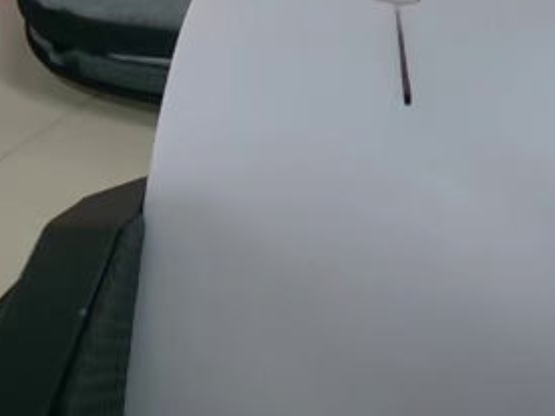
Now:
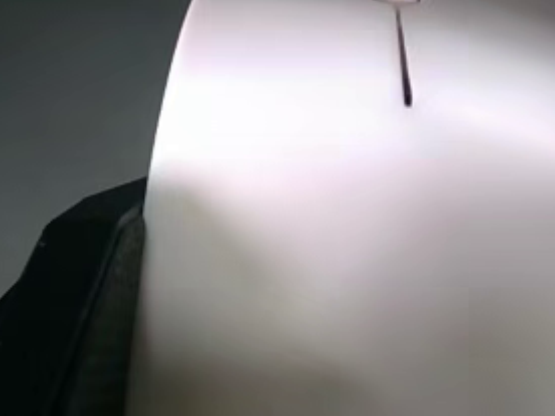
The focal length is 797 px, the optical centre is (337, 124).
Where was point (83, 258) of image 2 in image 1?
on the gripper
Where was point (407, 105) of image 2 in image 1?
moved
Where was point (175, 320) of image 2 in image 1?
moved
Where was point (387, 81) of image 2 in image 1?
moved
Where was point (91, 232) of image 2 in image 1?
on the gripper
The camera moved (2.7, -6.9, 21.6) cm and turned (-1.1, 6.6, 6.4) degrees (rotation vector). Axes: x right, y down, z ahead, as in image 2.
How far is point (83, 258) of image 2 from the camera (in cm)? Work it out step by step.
Same point in image 1: it moves with the camera, so can't triangulate
Depth by eye ≈ 7.4 cm
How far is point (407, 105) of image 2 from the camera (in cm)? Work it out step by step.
Same point in image 1: it moved, so can't triangulate
Depth by eye ≈ 8.9 cm
